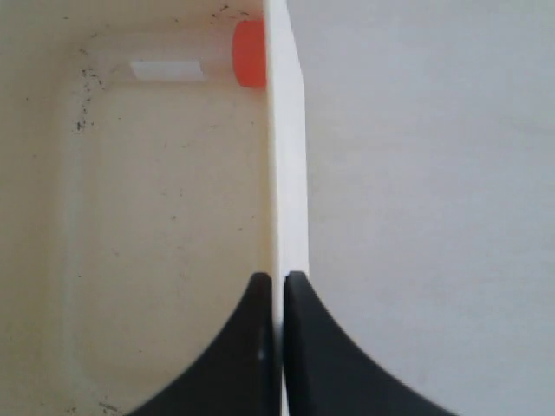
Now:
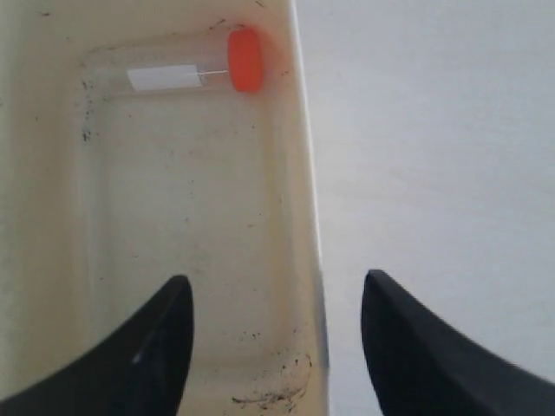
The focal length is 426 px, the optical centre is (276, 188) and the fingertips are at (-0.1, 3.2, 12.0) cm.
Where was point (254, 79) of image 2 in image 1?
[257, 74]
